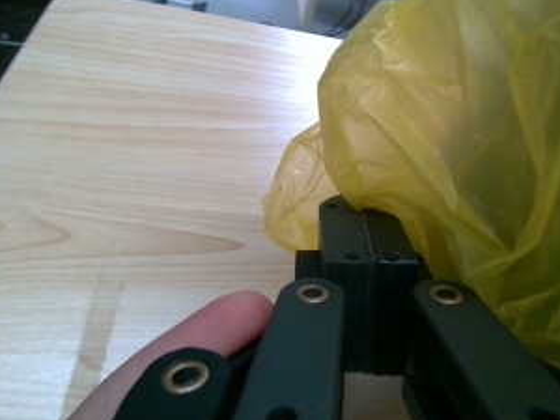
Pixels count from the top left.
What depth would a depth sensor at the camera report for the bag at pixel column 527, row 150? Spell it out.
Nine centimetres
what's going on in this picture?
a black gripper is next to a crinkly yellow plastic bag over a light wooden surface, with a fingertip showing beside it.
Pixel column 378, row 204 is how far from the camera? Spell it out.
Eleven centimetres
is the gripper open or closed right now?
the gripper is closed, with its jaws pressed together.
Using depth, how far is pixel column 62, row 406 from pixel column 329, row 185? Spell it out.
Twelve centimetres
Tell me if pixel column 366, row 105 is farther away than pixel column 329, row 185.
Nope
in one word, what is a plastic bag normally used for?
carrying
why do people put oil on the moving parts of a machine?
oil cuts down friction so the parts move smoothly and wear out more slowly.
